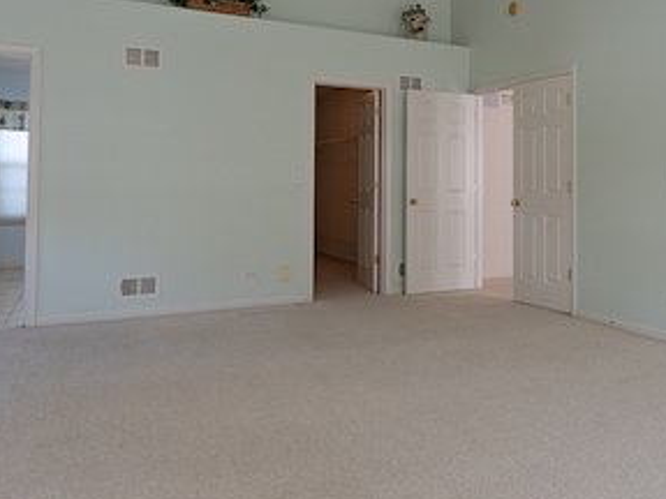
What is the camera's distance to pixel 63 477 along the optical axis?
8.32ft

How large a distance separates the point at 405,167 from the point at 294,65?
139 cm

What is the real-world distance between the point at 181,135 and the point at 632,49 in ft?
11.9

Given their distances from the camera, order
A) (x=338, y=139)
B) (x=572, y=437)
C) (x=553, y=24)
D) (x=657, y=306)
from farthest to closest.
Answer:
1. (x=338, y=139)
2. (x=553, y=24)
3. (x=657, y=306)
4. (x=572, y=437)

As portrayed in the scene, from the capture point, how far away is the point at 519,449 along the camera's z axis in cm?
249

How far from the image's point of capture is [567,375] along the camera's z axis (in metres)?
3.50

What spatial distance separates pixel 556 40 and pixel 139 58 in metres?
3.37

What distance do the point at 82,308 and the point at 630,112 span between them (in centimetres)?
444

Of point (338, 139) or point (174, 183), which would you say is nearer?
point (174, 183)

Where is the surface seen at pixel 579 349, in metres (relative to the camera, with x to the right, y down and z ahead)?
(1.64, 0.67, 4.07)

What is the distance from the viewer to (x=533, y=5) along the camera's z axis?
5.69 metres

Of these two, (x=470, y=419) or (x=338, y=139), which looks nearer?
(x=470, y=419)

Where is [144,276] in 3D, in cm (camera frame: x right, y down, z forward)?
(-144, 23, 572)

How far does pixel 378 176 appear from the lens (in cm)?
663

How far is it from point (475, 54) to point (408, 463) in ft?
17.2

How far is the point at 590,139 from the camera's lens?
4951 mm

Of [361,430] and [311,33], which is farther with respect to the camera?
[311,33]

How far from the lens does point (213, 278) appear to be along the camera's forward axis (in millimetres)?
5907

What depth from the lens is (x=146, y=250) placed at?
5.71 meters

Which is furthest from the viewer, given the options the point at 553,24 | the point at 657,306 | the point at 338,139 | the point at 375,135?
the point at 338,139

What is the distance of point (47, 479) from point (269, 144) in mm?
3946

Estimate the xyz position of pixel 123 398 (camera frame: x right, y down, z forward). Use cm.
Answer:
(-98, 74, 347)

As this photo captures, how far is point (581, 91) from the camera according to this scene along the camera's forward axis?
506cm
